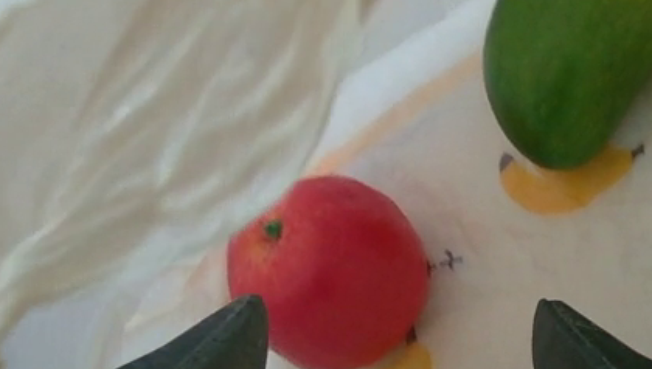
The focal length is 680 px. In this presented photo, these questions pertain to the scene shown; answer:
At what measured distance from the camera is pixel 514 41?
0.726 feet

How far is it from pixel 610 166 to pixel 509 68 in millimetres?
54

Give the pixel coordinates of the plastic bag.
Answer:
(69, 92)

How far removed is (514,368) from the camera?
0.236 m

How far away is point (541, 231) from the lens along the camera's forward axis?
0.248 meters

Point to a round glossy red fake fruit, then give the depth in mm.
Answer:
(329, 272), 235 mm

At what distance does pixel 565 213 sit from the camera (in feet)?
0.797

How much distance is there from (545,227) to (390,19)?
16.7cm

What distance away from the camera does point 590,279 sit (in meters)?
0.225

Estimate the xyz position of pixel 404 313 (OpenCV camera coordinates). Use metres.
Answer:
(0.030, 0.049, 0.249)

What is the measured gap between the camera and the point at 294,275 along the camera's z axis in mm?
235

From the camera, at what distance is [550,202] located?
249 millimetres

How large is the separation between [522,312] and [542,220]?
0.118ft

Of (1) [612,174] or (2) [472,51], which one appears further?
(2) [472,51]

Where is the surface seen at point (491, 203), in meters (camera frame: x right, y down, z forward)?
(0.068, 0.008, 0.271)

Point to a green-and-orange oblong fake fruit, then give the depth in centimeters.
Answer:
(592, 22), 20.3 centimeters

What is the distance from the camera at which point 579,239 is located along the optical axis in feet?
0.770

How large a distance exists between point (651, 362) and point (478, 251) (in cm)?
17.0
